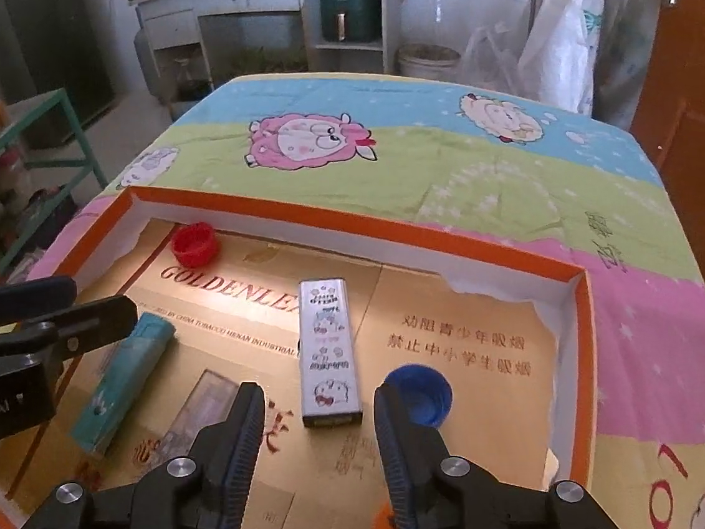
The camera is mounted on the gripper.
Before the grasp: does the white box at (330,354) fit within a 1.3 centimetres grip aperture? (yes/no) No
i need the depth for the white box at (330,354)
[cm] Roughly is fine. 17 centimetres
